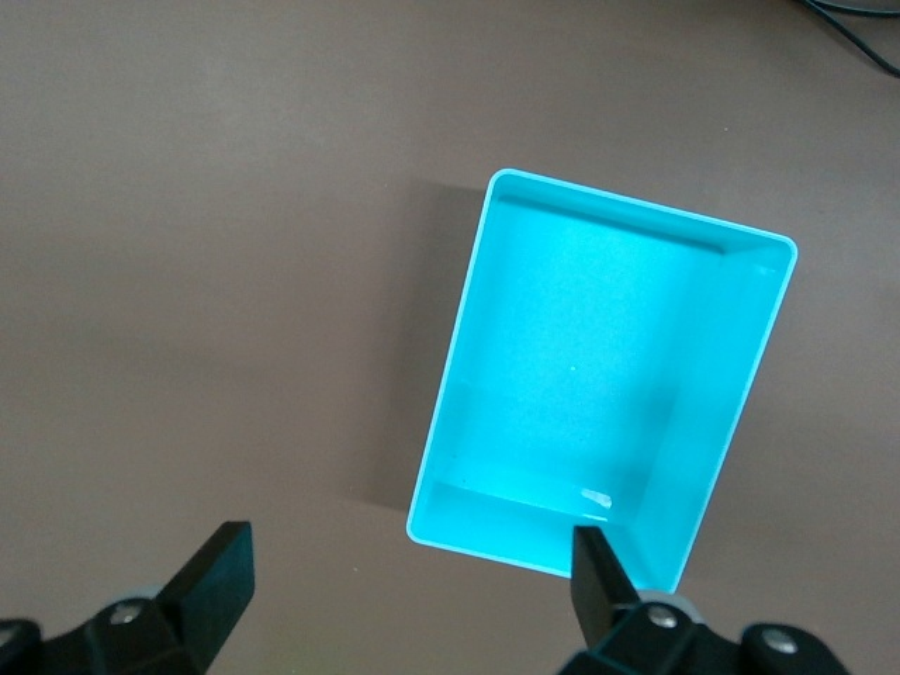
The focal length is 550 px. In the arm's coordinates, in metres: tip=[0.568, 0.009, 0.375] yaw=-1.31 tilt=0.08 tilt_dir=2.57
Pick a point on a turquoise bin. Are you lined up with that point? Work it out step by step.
Turquoise bin: at (616, 315)
Where the gripper would land: (456, 355)
Offset right in the image ≈ 0.151 m
Offset up in the image ≈ 0.018 m
Image right, in the arm's axes = (cos(yaw), sin(yaw)) = (cos(-1.31), sin(-1.31)) = (0.258, -0.966)
Image up, in the arm's axes = (-sin(yaw), cos(yaw)) = (0.966, 0.258)
Move = offset right × image right + offset up × image up = 0.151 × (0.258, -0.966) + 0.018 × (0.966, 0.258) = (0.056, -0.141) m
New position = tip + move = (0.568, 0.009) + (0.056, -0.141) = (0.624, -0.132) m
Length of the move = √(0.056² + (-0.141)²) = 0.152 m
Lined up (within 0.02 m)? 0.152 ≥ 0.02, so no
